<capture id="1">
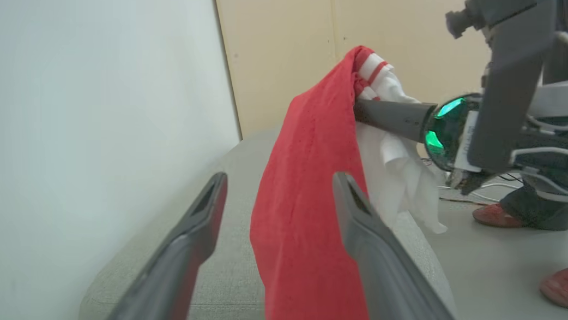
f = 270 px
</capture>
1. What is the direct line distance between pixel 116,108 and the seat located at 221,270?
0.463 m
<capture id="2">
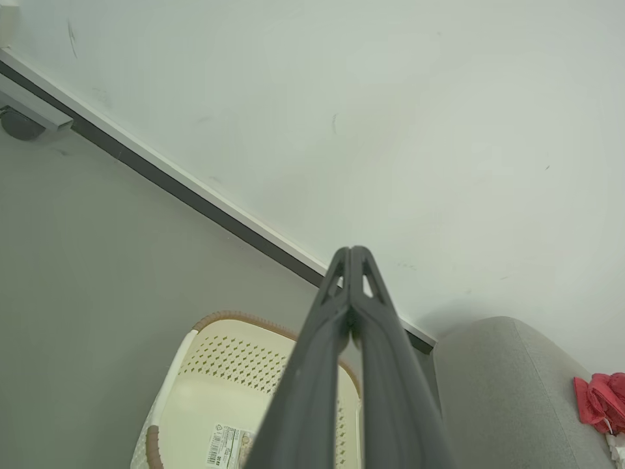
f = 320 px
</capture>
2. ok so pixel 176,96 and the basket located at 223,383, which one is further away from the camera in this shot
pixel 176,96
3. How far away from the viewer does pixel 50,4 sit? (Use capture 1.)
0.457 m
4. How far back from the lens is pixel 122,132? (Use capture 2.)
0.651 m
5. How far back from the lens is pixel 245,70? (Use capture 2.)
0.576 m
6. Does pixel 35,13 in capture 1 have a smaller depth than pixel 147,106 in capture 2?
yes
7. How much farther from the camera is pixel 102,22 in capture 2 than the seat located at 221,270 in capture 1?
0.161 m
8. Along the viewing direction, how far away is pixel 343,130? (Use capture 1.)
0.175 m
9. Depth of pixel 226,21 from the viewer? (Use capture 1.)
1.029 m
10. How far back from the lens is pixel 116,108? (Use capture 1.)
0.606 m
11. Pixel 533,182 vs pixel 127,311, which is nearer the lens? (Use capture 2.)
pixel 127,311
